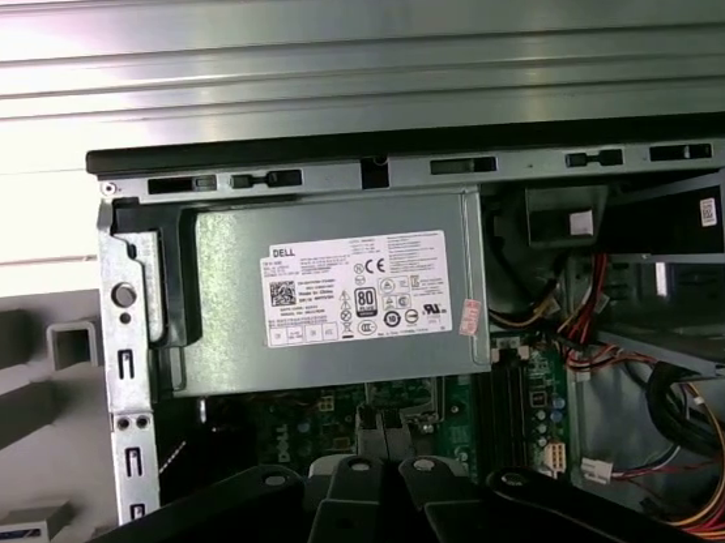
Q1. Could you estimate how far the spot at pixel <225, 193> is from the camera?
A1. 20.4 cm

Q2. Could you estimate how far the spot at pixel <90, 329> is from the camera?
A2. 32.4 cm

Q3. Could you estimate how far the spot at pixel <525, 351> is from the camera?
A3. 34.7 cm

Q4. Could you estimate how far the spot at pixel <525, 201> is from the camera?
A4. 22.2 cm

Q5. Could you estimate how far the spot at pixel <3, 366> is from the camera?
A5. 33.5 cm

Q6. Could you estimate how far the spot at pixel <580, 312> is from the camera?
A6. 32.6 cm

